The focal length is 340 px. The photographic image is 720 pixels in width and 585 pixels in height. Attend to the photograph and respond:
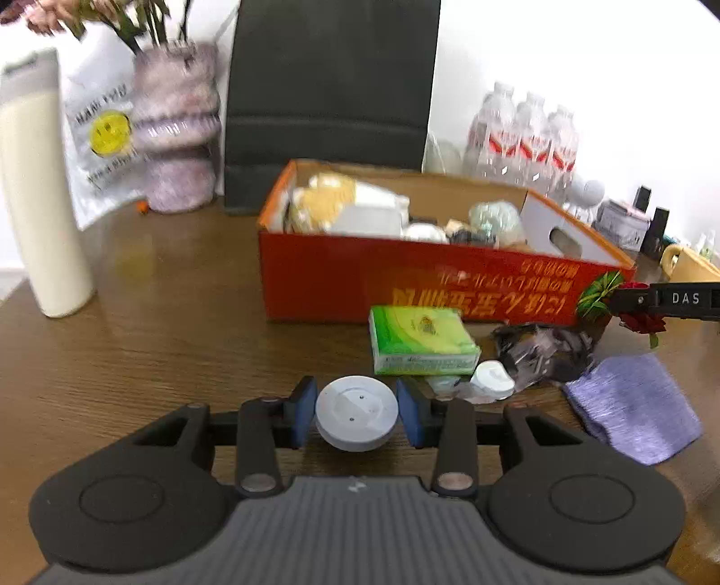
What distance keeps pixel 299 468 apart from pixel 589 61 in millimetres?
733

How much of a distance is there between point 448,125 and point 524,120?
0.130 metres

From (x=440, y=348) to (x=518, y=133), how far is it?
0.427m

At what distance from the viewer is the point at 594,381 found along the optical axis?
0.620ft

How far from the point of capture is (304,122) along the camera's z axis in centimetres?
36.6

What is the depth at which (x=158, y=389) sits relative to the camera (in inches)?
6.89

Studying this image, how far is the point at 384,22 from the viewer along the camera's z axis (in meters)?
0.301

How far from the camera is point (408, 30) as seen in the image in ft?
0.997

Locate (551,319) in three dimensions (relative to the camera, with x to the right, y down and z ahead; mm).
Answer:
(168, 15, 258)

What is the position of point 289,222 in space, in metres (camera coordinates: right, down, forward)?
(-0.069, -0.078, 0.322)

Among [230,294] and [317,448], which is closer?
[317,448]

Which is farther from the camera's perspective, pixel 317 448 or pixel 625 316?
pixel 625 316

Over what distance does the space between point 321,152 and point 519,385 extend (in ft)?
1.121

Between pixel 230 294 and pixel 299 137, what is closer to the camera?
pixel 230 294

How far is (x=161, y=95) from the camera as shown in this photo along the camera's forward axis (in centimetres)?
30.8

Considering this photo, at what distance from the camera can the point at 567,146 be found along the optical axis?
44.3 centimetres

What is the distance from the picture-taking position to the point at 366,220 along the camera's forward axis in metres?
0.303
